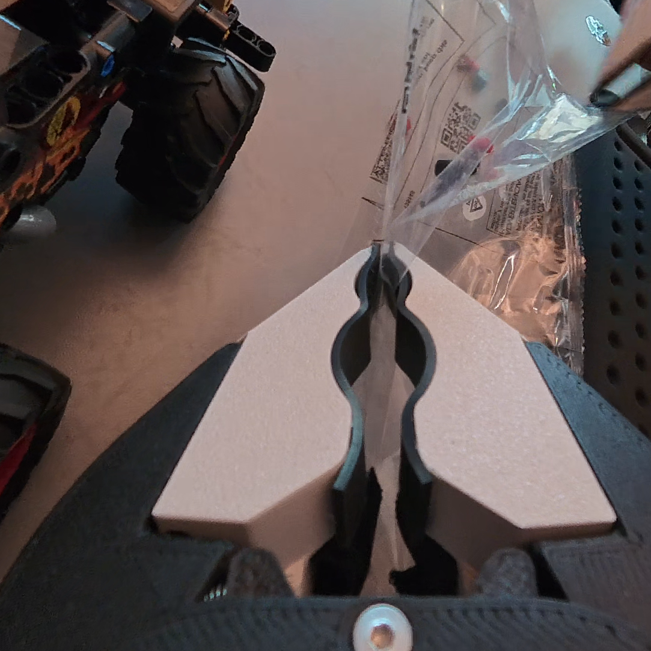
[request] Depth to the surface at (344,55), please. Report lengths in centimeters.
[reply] 25.6
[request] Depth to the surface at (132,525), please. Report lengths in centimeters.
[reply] 6.9
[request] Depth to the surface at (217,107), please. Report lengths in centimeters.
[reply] 14.2
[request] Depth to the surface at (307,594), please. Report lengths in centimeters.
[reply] 15.8
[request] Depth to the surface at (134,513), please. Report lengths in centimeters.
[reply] 7.0
